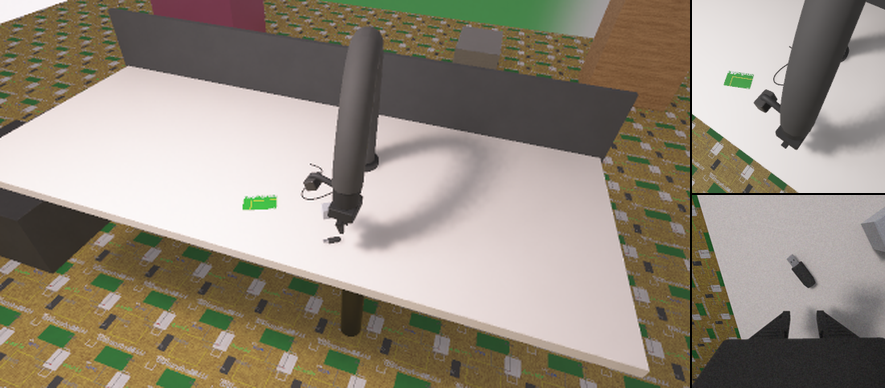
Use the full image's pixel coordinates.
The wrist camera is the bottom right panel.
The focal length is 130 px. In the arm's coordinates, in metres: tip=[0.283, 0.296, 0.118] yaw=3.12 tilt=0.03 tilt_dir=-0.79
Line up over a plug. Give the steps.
Plug: pixel (801, 272)
Where the gripper would land: (803, 291)
Offset right in the image ≈ -0.003 m
Offset up in the image ≈ 0.028 m
Image right, in the arm's axes = (cos(yaw), sin(yaw)) = (cos(3.12), sin(3.12)) = (-1.000, 0.022)
Image up, in the arm's axes = (-sin(yaw), cos(yaw)) = (-0.022, -1.000)
Move = offset right × image right + offset up × image up = -0.003 × (-1.000, 0.022) + 0.028 × (-0.022, -1.000) = (0.002, -0.028) m
New position = tip + move = (0.283, 0.296) + (0.002, -0.028) = (0.285, 0.268) m
Length of the move = √(0.002² + (-0.028)²) = 0.028 m
Lined up before moving (within 0.02 m)? 0.028 ≥ 0.02, so no
